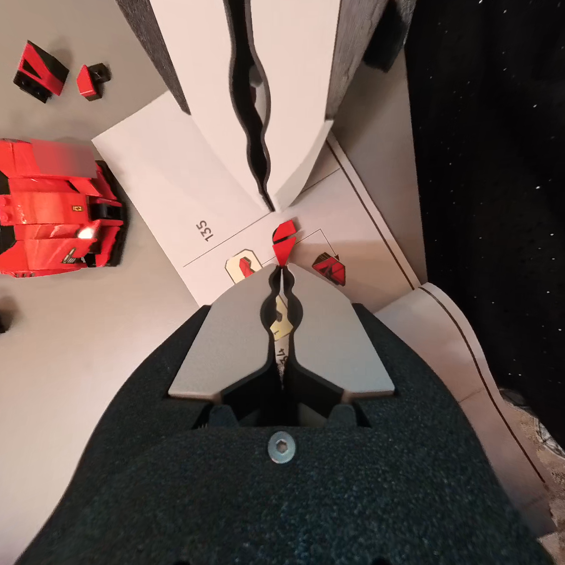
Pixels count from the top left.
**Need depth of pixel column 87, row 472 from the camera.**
Approximately 50 millimeters.

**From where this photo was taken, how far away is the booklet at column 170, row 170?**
Approximately 147 millimeters.

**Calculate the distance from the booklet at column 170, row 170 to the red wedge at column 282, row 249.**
Approximately 86 millimeters.

